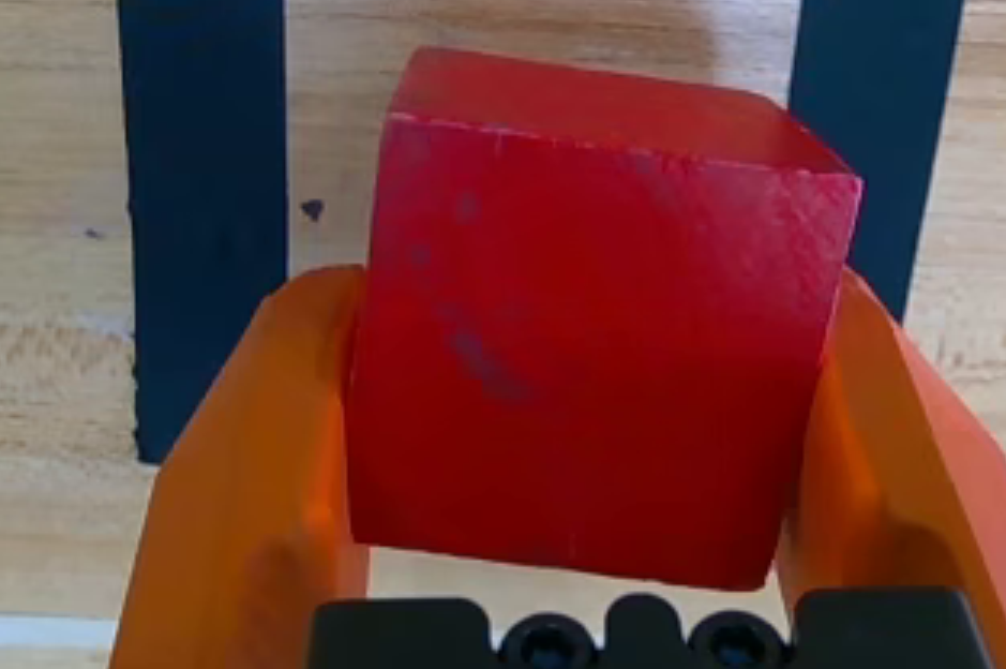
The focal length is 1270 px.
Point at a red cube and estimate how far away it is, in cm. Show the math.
Position in the image: (605, 255)
Edges: (368, 291), (820, 351)
Span in the image = √((820 - 368)² + (351 - 291)²) = 456 px
Physical span ≈ 3.8 cm
Distance from the camera = focal length × physical span / span in the image = 1270 × 3.8 / 456 = 10.6 cm
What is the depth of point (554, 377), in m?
0.11
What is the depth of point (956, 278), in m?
0.17
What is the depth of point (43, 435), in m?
0.17
